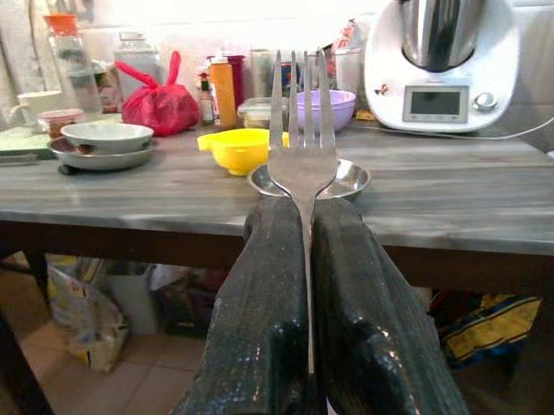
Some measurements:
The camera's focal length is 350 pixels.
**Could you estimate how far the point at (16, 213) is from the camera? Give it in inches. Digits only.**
19.3

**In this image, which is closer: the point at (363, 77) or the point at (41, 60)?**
point at (363, 77)

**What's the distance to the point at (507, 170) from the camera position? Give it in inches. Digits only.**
21.6

